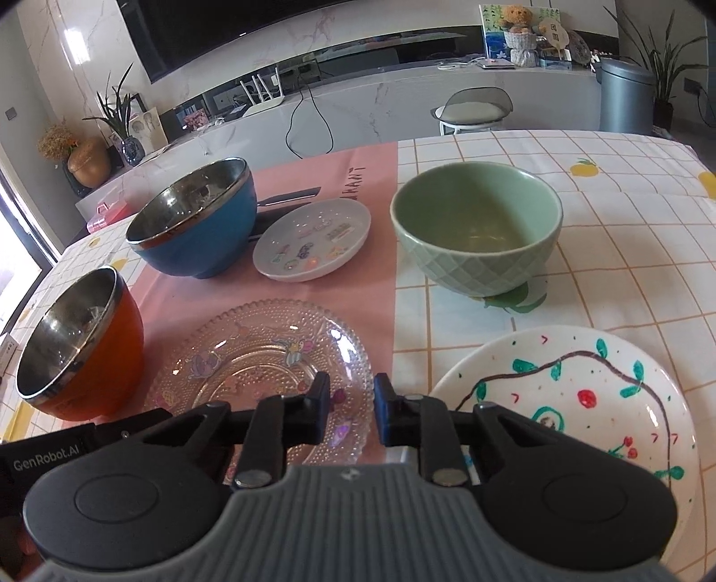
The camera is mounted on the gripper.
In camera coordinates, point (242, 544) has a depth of 1.5 in.
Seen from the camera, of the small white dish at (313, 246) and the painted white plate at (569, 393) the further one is the small white dish.
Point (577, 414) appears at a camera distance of 4.8 in.
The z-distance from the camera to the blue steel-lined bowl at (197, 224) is 8.6 in.
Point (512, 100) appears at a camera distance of 41.2 in.
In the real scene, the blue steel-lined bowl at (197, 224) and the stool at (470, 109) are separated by 42.5 in, point to point.
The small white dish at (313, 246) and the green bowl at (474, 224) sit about 4.8 in from each other.
